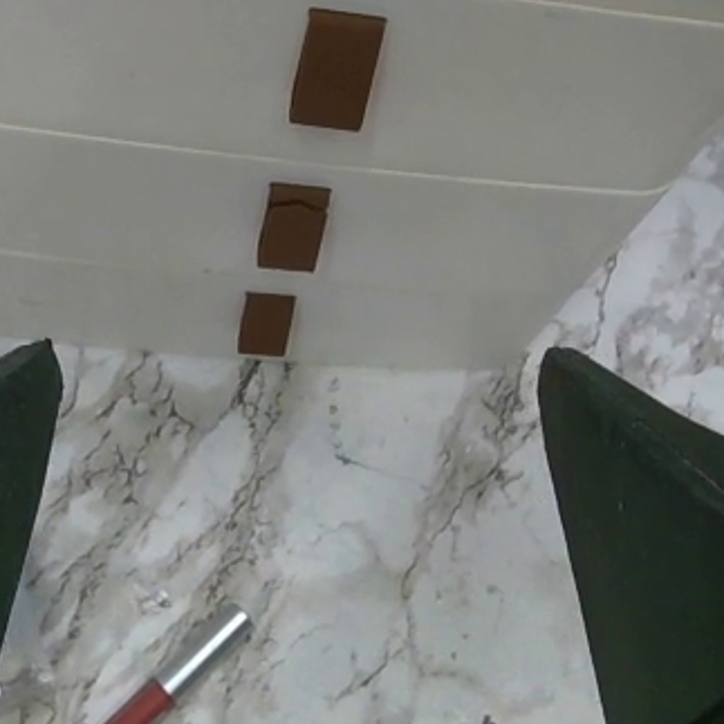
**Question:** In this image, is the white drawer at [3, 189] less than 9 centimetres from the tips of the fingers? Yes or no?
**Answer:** no

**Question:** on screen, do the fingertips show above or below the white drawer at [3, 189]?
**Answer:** below

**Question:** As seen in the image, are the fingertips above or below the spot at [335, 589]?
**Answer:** above

